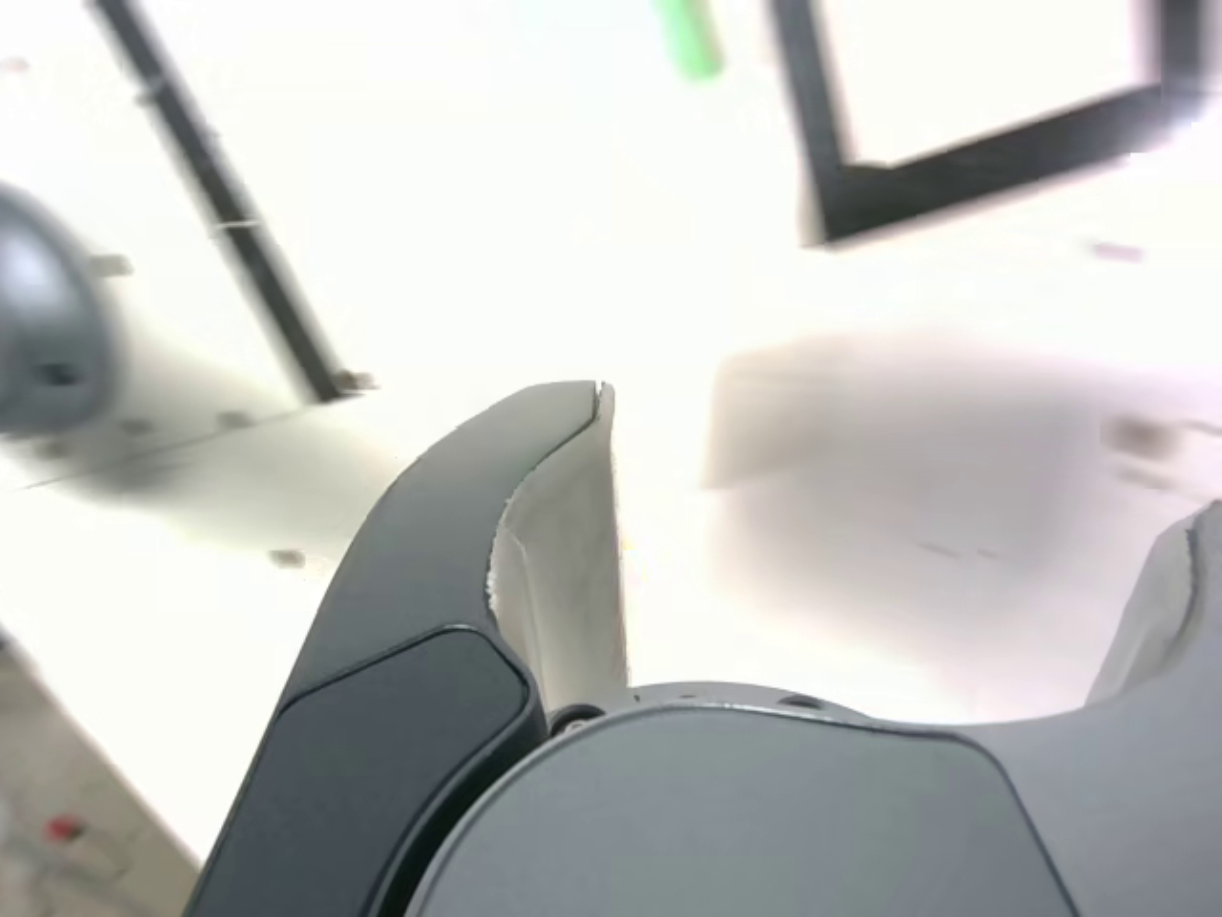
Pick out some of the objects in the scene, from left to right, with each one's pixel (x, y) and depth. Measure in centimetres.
gray rounded object: [58, 358], 28.4 cm
black strip: [163, 88], 23.7 cm
gray rounded object: [680, 810], 5.4 cm
black strip: [812, 90], 19.3 cm
black square frame: [852, 199], 20.3 cm
black strip: [1180, 63], 17.2 cm

